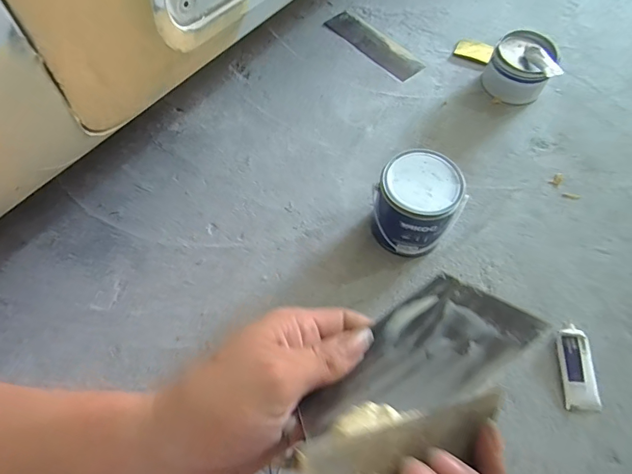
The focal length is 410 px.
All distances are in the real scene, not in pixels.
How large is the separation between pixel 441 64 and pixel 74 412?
112.4 cm

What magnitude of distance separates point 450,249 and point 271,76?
0.64 metres

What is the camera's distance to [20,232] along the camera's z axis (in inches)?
32.58

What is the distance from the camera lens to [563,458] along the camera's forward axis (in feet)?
2.11

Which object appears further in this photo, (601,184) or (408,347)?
(601,184)

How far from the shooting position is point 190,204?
872mm

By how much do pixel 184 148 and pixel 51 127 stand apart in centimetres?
48.6

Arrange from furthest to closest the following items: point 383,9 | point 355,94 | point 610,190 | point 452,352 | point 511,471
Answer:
point 383,9
point 355,94
point 610,190
point 511,471
point 452,352

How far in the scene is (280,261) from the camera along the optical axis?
2.656 feet

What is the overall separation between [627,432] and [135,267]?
2.956ft

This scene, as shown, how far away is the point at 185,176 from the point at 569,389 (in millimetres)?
847

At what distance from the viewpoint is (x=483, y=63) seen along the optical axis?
1.06 meters

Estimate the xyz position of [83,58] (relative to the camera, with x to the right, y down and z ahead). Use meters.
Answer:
(-0.263, -0.201, 0.460)

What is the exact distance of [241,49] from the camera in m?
1.11

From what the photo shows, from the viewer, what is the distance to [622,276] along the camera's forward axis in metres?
0.78

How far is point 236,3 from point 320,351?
23.43 inches

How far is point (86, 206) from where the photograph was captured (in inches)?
33.71

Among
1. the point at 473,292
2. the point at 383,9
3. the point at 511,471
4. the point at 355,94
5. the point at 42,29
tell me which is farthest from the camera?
the point at 383,9

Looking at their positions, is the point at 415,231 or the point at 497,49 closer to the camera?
the point at 415,231

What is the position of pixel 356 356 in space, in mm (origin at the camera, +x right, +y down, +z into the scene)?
(23, 67, 230)

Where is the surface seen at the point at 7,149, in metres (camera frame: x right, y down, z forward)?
(-0.336, -0.096, 0.443)

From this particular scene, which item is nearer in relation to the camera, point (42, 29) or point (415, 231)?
point (42, 29)

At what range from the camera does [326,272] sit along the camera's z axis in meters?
0.81
